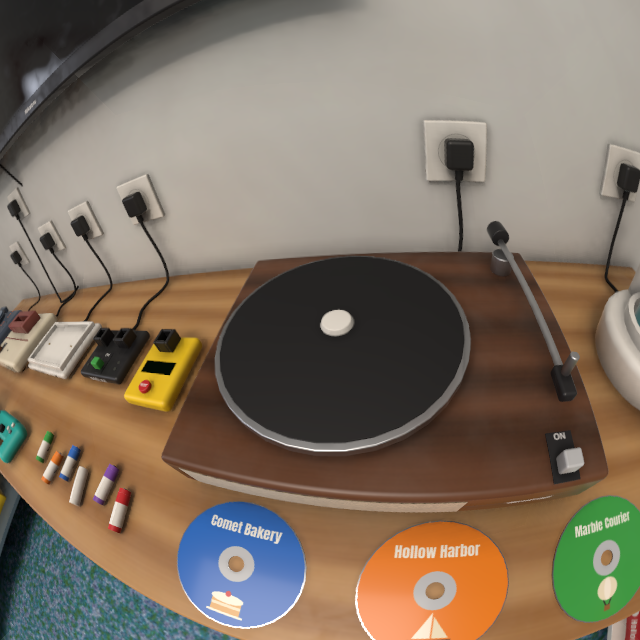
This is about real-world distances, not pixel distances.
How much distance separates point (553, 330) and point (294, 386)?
0.809ft

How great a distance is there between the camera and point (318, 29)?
0.241 metres

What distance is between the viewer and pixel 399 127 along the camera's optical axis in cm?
31.9

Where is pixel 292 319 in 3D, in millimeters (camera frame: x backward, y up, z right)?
(-285, 0, -26)

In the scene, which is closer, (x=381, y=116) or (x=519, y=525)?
(x=519, y=525)

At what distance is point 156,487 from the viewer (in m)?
0.247

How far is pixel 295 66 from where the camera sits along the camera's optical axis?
0.280 meters

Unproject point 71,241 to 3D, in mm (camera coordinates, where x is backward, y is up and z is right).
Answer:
(-538, 189, -597)

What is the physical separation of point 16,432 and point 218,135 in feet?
1.856

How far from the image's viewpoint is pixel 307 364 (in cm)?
24.2

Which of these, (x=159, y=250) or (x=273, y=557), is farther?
(x=159, y=250)

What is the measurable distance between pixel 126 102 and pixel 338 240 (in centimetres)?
41.9

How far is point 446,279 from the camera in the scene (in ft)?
1.017

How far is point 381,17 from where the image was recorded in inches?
8.63

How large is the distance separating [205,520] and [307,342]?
0.191 metres

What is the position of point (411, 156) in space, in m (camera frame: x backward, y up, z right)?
(-0.343, 0.213, 0.119)

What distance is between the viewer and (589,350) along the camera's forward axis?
26.4cm

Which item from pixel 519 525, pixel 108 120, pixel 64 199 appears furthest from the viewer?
pixel 64 199

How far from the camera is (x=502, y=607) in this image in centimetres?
12.2

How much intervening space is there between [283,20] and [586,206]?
1.628 ft

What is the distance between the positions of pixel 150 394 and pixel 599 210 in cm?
69.3

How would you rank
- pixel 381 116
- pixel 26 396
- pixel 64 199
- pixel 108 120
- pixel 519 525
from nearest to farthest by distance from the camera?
pixel 519 525, pixel 381 116, pixel 108 120, pixel 26 396, pixel 64 199

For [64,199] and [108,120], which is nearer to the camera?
[108,120]
